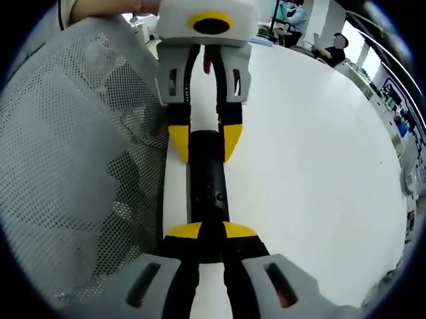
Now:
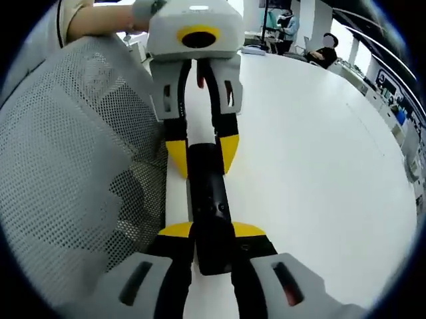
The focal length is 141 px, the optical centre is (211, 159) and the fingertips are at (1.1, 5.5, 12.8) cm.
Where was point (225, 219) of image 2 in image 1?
[223, 210]
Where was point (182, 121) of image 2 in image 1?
[187, 107]
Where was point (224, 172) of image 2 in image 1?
[225, 160]
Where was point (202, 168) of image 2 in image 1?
[203, 155]
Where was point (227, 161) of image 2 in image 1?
[228, 150]
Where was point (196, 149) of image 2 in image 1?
[198, 136]
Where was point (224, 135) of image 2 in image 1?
[228, 123]
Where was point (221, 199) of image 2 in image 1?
[220, 188]
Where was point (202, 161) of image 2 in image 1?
[204, 148]
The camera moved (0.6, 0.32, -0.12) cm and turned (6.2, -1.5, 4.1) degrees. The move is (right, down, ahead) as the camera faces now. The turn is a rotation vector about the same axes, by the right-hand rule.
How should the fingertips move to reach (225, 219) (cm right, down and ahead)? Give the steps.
Match in image 1: (223, 210)
Lens distortion: small
Without the rotation = (223, 210) rotated by (-6.2, 1.5, -4.1) degrees = (232, 227)
Parallax in y = 227 − 219 = 8 px, too small to triangulate
Depth ≈ 13.2 cm
Right of the camera ≈ 1.4 cm
Down from the camera ≈ 6.1 cm
From the fingertips = (right, down, depth) − fingertips = (1.4, 6.1, 13.2) − (1.1, 5.5, 12.8) = (0.3, 0.6, 0.4) cm
Would the fingertips close on that exact spot? yes
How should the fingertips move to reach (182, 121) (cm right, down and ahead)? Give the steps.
Match in image 1: (187, 107)
Lens distortion: small
Without the rotation = (187, 107) rotated by (-6.2, 1.5, -4.1) degrees = (189, 126)
Parallax in x = 189 − 182 = 7 px, too small to triangulate
Depth ≈ 14.0 cm
Right of the camera ≈ -3.0 cm
Down from the camera ≈ -4.0 cm
From the fingertips = (right, down, depth) − fingertips = (-3.0, -4.0, 14.0) − (1.1, 5.5, 12.8) = (-4.1, -9.5, 1.2) cm
Would the fingertips close on that exact spot? no
